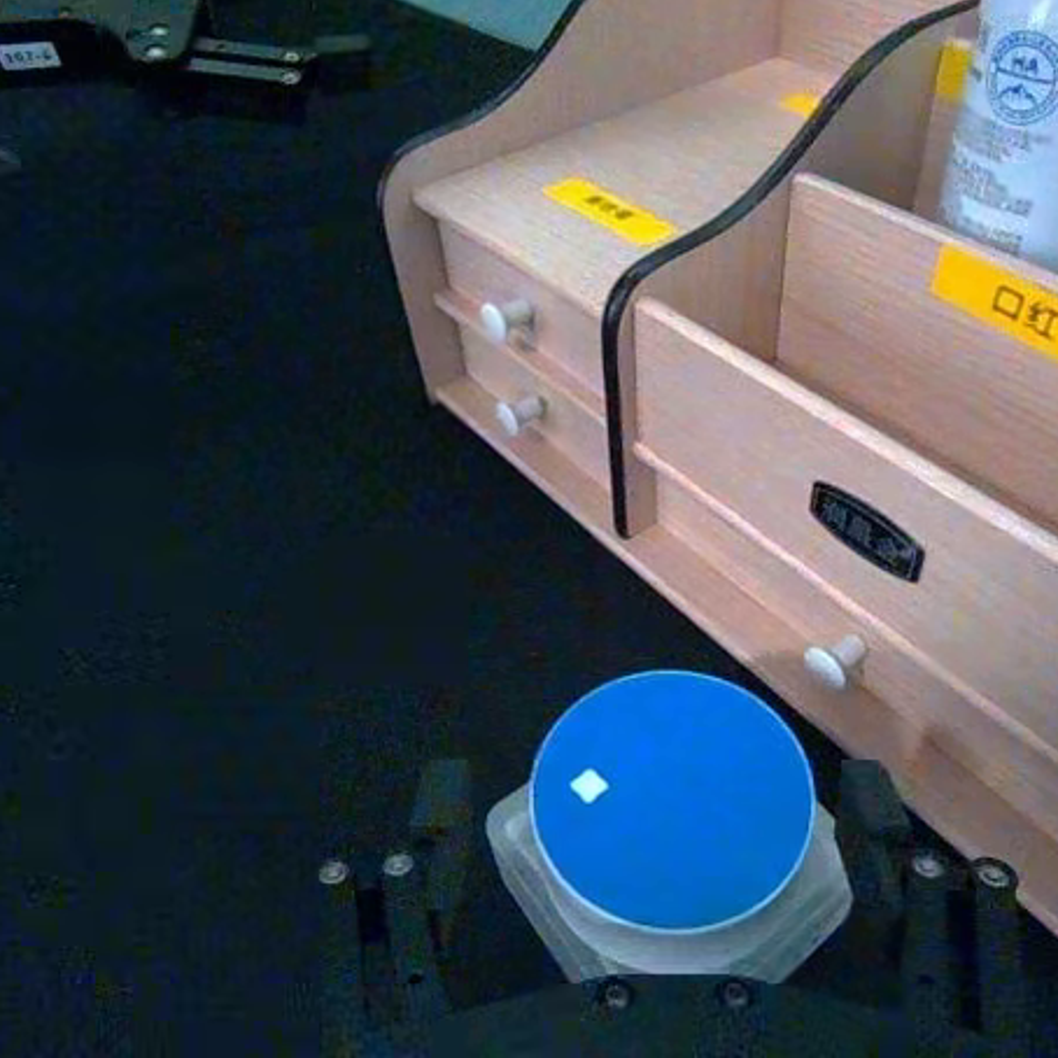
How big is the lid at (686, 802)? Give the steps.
True size ~ 5.2 cm
Edge pixels: (532, 802), (814, 802)
Apparent size = 814 - 532 = 282 px
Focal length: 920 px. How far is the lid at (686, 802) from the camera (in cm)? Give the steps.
Distance = focal length * true size / apparent size = 920 * 5.2 / 282 = 17.0 cm
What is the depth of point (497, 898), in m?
0.214
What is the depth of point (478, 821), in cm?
22.9
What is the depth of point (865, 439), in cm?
18.8
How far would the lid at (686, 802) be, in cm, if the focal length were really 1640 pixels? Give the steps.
Distance = focal length * true size / apparent size = 1640 * 5.2 / 282 = 30.2 cm
